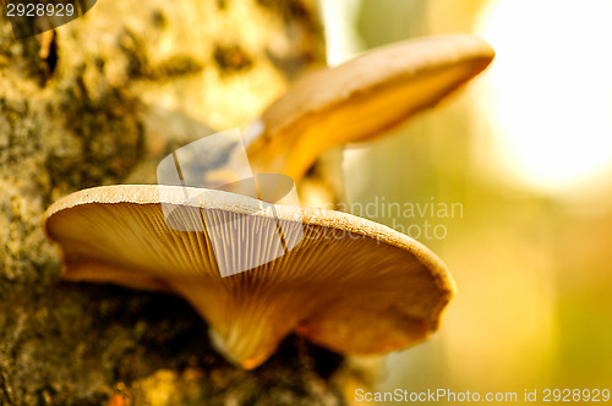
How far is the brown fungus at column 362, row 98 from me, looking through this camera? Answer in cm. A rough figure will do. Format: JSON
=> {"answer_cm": 10}
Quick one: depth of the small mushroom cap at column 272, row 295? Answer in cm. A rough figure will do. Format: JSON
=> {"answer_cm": 9}
